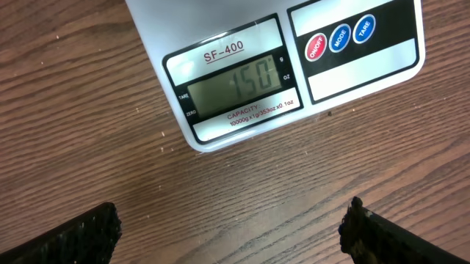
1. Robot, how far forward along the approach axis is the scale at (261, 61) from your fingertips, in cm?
Around 6.8 cm to go.
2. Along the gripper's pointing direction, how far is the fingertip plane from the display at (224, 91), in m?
Roughly 0.064 m ahead of the tips.
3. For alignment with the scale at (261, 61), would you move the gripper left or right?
That's right.
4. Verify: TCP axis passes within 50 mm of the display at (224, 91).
Yes.
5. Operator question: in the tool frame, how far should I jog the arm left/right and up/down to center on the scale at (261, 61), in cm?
The gripper should go 1.5 cm right and 4.9 cm up.
